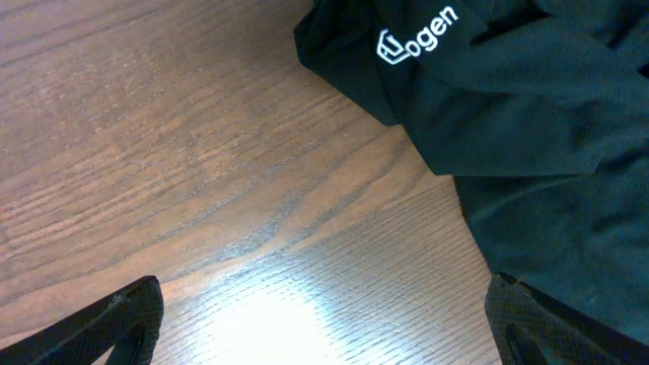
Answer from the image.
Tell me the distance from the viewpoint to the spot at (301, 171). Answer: 9.3 inches
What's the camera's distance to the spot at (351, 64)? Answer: 8.1 inches
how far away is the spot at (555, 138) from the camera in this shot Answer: 8.2 inches
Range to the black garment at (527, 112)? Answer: 8.2 inches
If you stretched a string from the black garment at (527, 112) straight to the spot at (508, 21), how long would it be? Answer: 2.2 inches
